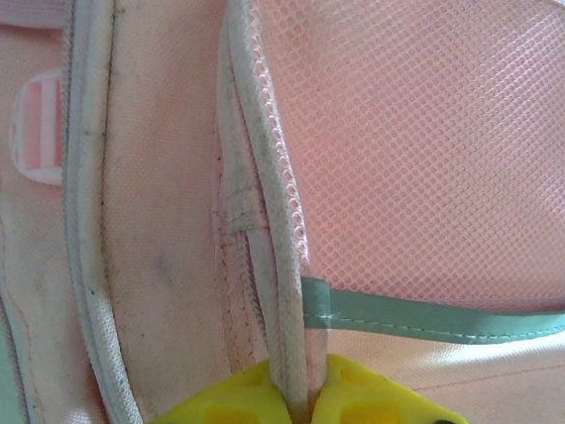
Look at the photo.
to point at the backpack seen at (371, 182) how must the gripper move in left right and up down
Answer in a sentence.
For a straight-on approach to the backpack, shift the end effector 17 mm right and 40 mm up.
the depth at the backpack? Answer in a sentence.
From the viewpoint of this photo, the backpack is 99 mm away.
